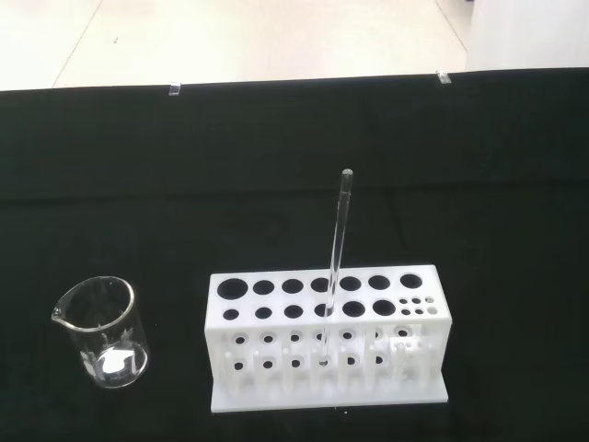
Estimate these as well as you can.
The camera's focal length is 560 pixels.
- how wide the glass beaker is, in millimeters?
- 63 millimeters
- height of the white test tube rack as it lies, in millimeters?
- 94 millimeters
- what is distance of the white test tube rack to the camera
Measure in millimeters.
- 531 millimeters
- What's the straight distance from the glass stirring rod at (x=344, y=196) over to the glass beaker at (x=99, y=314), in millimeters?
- 292 millimeters
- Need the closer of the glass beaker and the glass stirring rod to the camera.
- the glass stirring rod
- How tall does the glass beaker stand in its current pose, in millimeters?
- 96 millimeters
